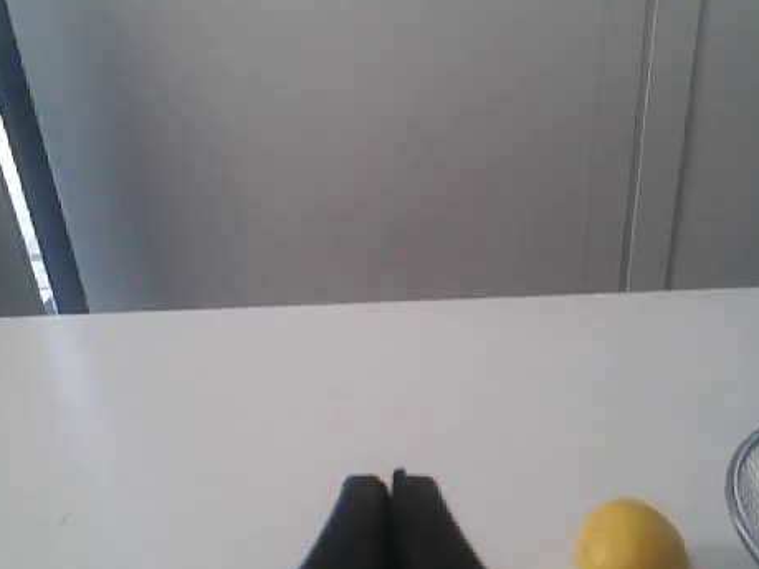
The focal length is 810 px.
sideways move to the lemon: 4.8 inches to the right.
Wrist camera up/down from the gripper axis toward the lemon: Down.
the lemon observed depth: 15.8 inches.
